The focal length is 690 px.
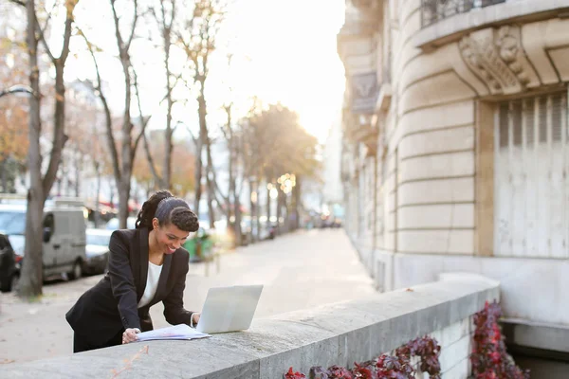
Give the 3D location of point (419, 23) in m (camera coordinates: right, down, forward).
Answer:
(2.33, -2.87, 11.83)

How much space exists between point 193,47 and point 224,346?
789 inches

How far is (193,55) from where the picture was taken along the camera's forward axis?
22.0 meters

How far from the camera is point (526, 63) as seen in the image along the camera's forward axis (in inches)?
388

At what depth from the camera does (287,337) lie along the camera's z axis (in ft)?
13.9

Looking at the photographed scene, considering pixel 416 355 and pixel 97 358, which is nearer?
pixel 97 358

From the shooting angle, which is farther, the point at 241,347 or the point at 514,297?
the point at 514,297

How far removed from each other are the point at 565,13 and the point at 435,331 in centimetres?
507

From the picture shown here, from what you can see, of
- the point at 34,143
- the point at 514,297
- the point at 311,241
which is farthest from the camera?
the point at 311,241

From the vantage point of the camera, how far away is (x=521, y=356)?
31.8 feet

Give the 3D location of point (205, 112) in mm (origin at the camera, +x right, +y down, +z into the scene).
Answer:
(-3087, -3013, 26781)

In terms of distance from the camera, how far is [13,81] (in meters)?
26.6

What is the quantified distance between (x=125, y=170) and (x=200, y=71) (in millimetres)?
9010

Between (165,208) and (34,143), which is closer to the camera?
(165,208)

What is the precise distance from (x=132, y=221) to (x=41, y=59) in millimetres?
20448

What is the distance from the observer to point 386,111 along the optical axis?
1733 centimetres

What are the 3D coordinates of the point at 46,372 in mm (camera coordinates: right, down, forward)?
(-1011, 781, 2924)

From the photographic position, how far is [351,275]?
21.0 metres

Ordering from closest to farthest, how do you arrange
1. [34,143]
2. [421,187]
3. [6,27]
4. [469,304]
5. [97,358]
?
1. [97,358]
2. [469,304]
3. [421,187]
4. [34,143]
5. [6,27]

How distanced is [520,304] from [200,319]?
714 centimetres

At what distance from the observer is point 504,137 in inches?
432

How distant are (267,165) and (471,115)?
3935cm

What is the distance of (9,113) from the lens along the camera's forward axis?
3247 centimetres
